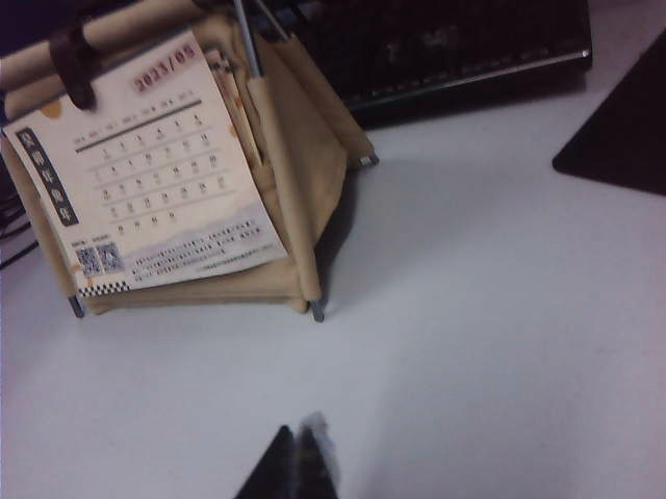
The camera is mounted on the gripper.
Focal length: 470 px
The dark mat @ (x=619, y=125) is at a depth of twenty-six centimetres.
The photo places the page @ (x=157, y=177) at a depth of twenty-five centimetres.
In camera coordinates, the surface at (x=581, y=172) has a depth of twenty-five centimetres.
The black keyboard @ (x=458, y=53) is at a depth of thirty-two centimetres.
Between the surface at (x=382, y=419) and the surface at (x=583, y=172), the lens is nearest to the surface at (x=382, y=419).
